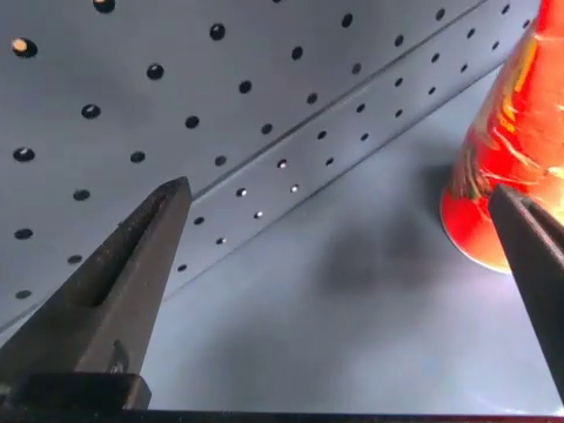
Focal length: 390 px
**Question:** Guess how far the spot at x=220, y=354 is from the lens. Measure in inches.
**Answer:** About 7.7 inches

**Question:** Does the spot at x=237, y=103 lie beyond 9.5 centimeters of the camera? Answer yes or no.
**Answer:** Yes

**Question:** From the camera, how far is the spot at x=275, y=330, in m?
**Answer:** About 0.194 meters

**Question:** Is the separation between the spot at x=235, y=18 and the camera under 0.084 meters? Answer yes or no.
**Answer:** No

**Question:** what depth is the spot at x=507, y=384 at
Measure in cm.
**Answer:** About 15.9 centimeters

